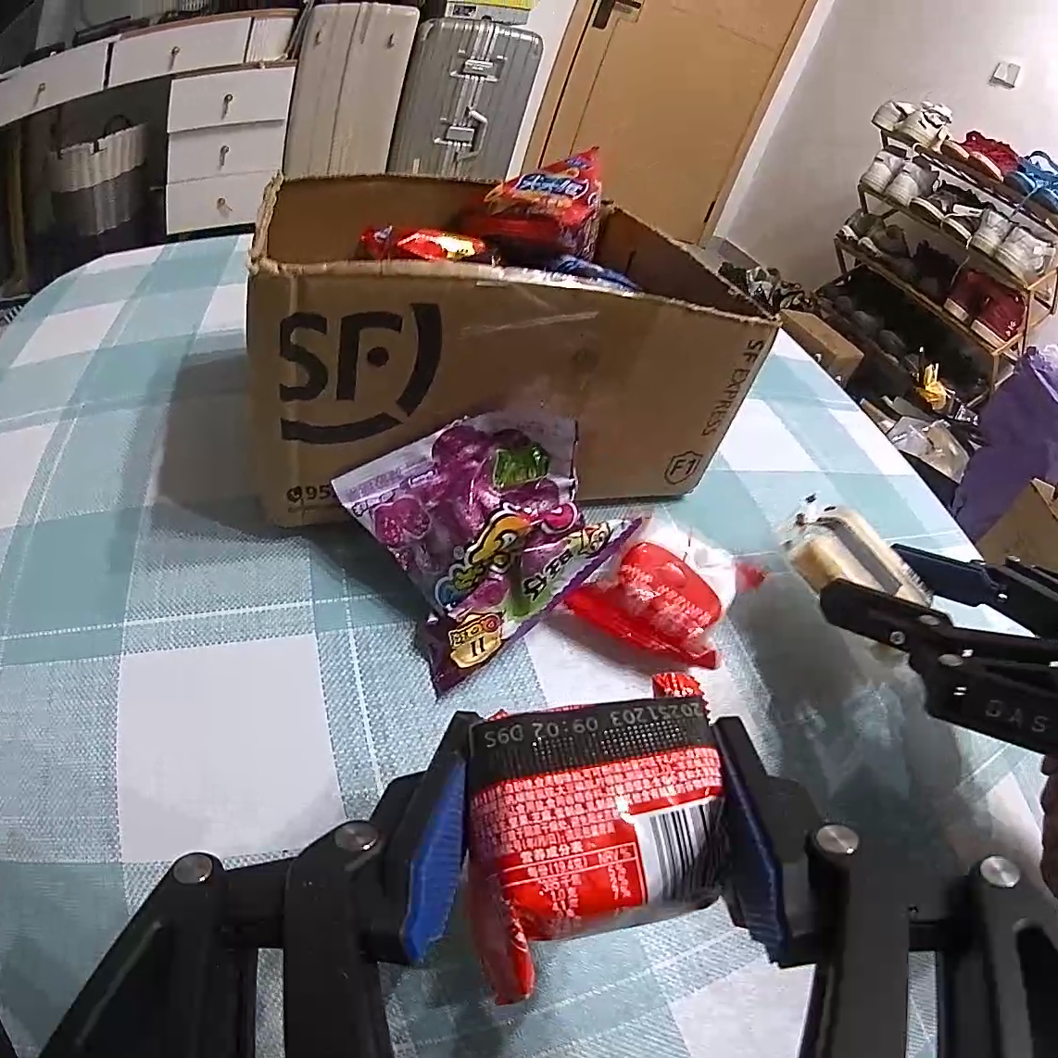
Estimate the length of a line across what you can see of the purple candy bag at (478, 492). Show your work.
True span: about 7.2 cm
Edge pixels: (445, 427), (540, 614)
Span in pixels = sqrt((540 - 445)^2 + (614 - 427)^2) = 210 px
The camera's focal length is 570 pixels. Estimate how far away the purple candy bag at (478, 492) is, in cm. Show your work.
Depth = focal length * true span / span in pixels = 570 * 7.2 / 210 = 19.5 cm
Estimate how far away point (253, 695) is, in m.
0.16
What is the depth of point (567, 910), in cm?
8.4
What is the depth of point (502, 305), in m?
0.15
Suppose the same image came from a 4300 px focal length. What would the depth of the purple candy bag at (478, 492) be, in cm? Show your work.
Depth = focal length * true span / span in pixels = 4300 * 7.2 / 210 = 147.4 cm
